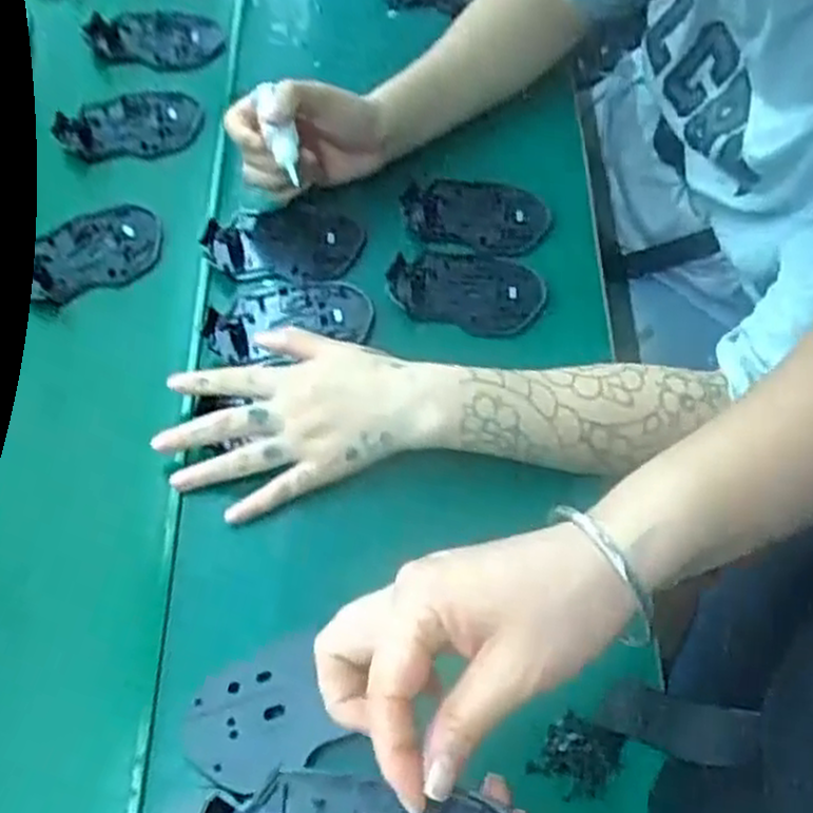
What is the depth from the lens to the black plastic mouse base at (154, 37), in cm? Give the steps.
Opposite edges: (85, 41), (225, 41)
True span parallel to the image plane: about 12.6 cm
Span in pixels = 225 - 85 = 140 px
Focal length: about 840 px
Depth = focal length * true span / span in pixels = 840 * 12.6 / 140 = 75.6 cm
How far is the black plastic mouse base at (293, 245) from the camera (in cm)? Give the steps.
Opposite edges: (201, 241), (366, 241)
True span parallel to the image plane: about 12.6 cm
Span in pixels = 366 - 201 = 165 px
Depth = focal length * true span / span in pixels = 840 * 12.6 / 165 = 64.1 cm
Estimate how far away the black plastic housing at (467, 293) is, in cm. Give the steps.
Opposite edges: (386, 276), (547, 300)
True span parallel to the image plane: about 12.3 cm
Span in pixels = sqrt((547 - 386)^2 + (300 - 276)^2) = 163 px
Depth = focal length * true span / span in pixels = 840 * 12.3 / 163 = 63.4 cm
